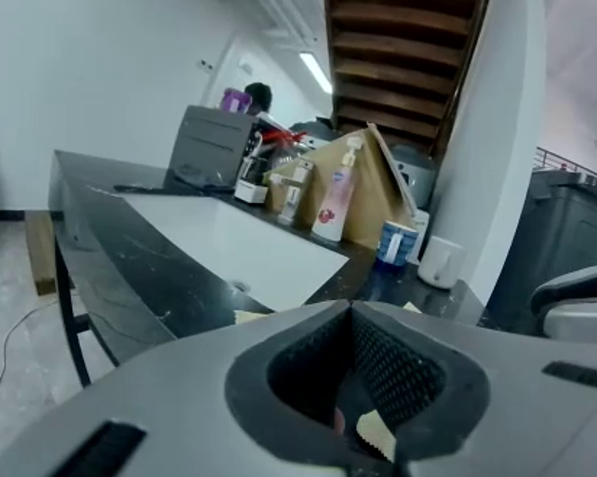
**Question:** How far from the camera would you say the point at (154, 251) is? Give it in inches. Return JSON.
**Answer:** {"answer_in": 9.8}

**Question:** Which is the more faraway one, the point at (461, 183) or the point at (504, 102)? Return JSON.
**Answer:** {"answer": "point at (461, 183)"}

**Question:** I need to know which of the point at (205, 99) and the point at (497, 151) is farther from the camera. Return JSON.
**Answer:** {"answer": "point at (205, 99)"}

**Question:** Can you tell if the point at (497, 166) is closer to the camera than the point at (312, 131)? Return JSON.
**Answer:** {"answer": true}

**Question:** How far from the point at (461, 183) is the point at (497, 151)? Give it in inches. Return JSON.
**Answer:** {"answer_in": 20.4}

